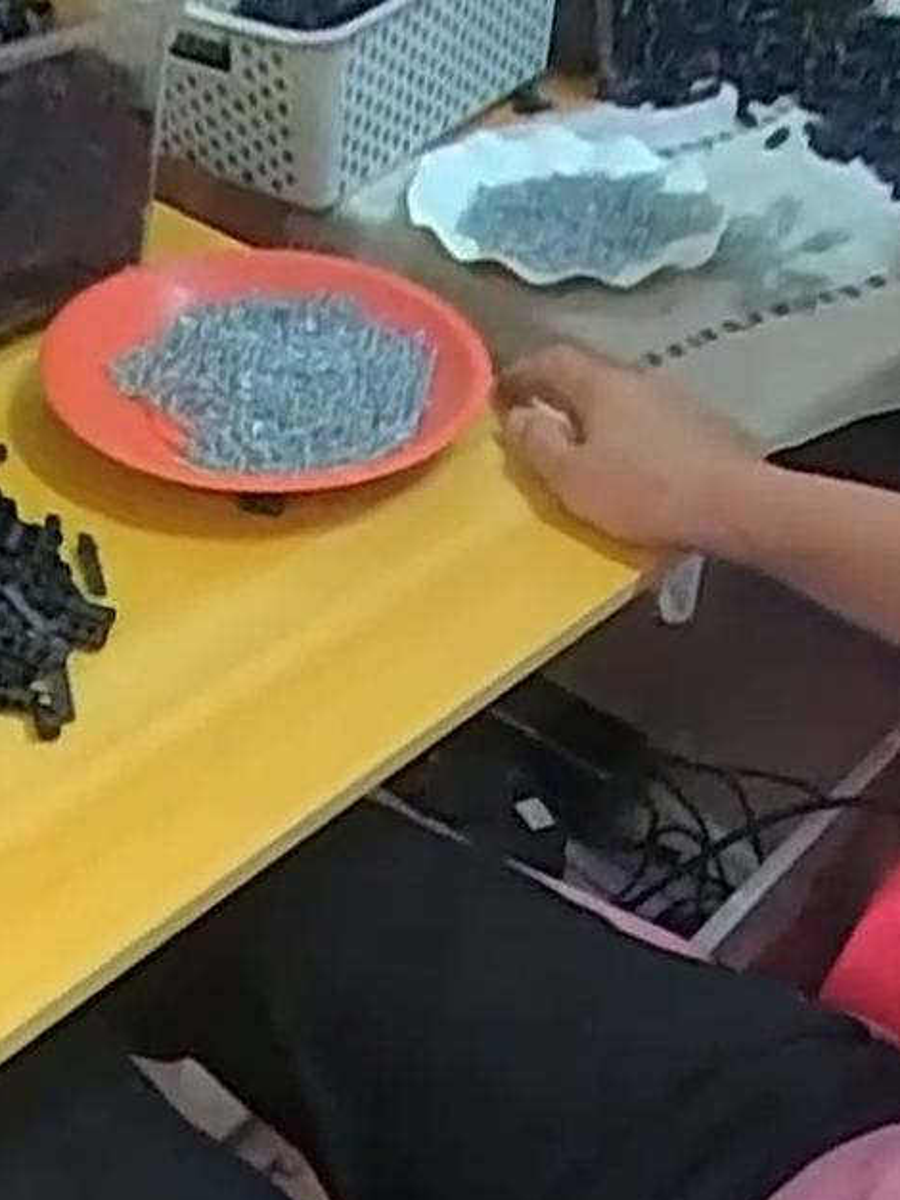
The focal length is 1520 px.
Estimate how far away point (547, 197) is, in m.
0.912
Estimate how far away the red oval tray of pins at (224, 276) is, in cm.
70.2
